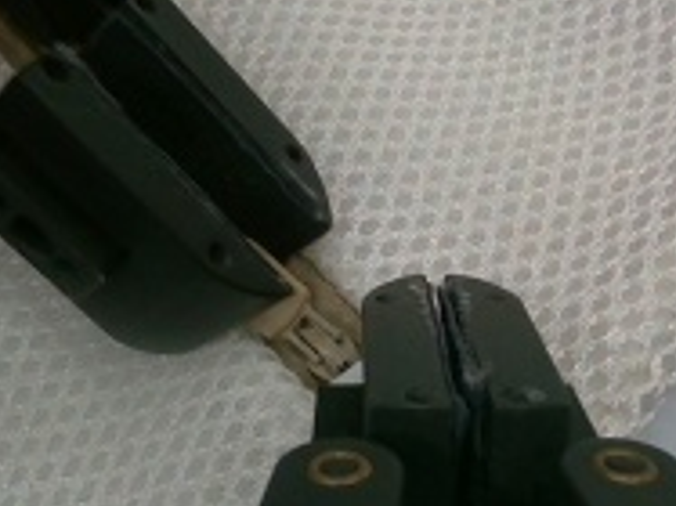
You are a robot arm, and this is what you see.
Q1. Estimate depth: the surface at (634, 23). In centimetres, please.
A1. Approximately 12.6 cm.

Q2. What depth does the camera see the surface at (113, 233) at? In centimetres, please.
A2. Approximately 10.6 cm.

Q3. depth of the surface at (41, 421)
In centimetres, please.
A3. Approximately 10.4 cm.

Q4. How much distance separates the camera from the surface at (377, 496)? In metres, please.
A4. Approximately 0.063 m.

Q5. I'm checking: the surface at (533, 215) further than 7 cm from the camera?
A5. Yes.

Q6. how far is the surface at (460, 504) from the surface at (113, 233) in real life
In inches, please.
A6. Approximately 2.3 in.

